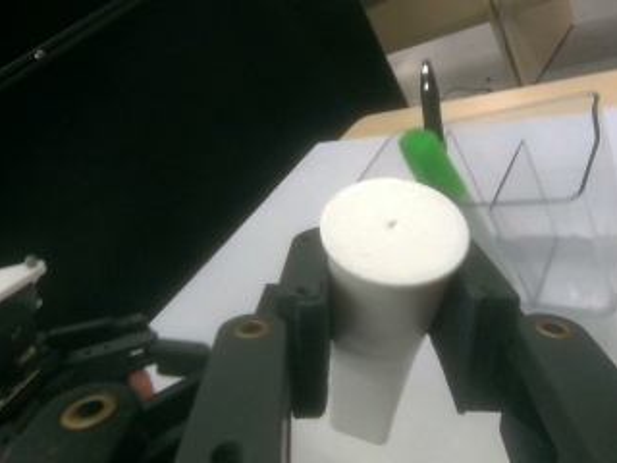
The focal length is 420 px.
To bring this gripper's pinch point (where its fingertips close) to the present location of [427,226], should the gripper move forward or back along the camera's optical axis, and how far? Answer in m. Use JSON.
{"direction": "back", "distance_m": 0.026}

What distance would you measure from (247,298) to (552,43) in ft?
6.627

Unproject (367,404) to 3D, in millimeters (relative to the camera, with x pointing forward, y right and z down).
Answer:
(126, 18, 53)

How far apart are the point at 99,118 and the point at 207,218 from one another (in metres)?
0.400

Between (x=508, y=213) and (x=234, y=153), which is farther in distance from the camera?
(x=234, y=153)

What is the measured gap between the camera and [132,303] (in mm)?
1232

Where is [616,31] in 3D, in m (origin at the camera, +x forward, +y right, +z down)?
(1.669, 1.307, -0.850)

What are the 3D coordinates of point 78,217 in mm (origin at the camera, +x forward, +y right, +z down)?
(1149, -604, -38)

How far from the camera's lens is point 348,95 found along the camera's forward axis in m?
1.537

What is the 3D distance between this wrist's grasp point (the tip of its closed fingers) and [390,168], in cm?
18.1

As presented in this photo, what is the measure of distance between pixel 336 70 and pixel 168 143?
0.646 m

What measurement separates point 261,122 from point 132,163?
1.422 ft

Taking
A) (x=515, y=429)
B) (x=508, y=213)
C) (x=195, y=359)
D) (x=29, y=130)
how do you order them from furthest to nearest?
(x=29, y=130) > (x=195, y=359) > (x=508, y=213) > (x=515, y=429)

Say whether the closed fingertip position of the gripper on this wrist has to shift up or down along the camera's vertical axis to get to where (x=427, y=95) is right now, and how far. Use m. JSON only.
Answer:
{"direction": "up", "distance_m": 0.090}

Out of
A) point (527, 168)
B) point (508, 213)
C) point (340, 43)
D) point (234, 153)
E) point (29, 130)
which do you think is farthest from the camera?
point (340, 43)

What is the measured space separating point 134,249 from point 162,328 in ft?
2.654

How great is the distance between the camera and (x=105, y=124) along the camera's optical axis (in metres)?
1.179

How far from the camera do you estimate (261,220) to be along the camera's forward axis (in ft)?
1.834

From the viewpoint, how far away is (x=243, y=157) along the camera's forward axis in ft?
4.591

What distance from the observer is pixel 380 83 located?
1.562 meters

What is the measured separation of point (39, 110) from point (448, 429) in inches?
48.20

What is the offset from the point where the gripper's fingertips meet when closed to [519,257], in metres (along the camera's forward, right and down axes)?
(0.106, 0.096, 0.005)

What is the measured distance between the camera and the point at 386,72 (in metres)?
1.565

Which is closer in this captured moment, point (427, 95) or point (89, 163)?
point (427, 95)

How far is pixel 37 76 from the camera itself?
1.099 m

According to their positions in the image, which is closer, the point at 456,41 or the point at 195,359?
the point at 195,359

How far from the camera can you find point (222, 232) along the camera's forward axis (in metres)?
1.375
